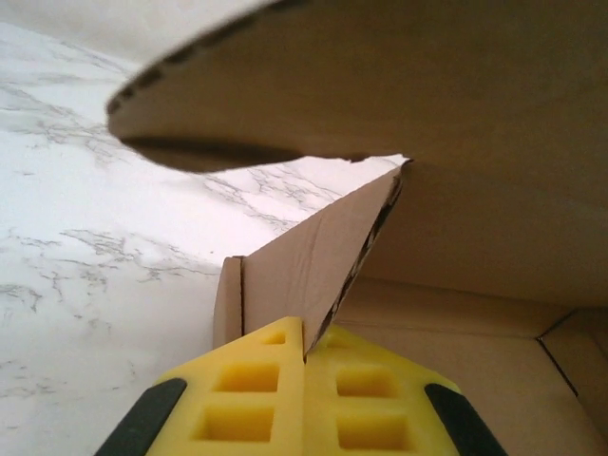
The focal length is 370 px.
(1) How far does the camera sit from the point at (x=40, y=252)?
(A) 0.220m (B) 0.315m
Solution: (A)
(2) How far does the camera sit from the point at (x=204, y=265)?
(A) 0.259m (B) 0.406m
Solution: (A)
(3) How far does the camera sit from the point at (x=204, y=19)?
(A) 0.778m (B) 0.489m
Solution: (B)
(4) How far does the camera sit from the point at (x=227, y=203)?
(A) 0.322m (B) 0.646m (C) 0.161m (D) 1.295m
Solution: (A)
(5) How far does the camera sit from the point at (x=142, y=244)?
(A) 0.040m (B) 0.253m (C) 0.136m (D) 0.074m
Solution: (B)
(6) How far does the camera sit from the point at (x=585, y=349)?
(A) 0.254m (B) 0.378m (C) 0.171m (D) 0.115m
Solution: (A)
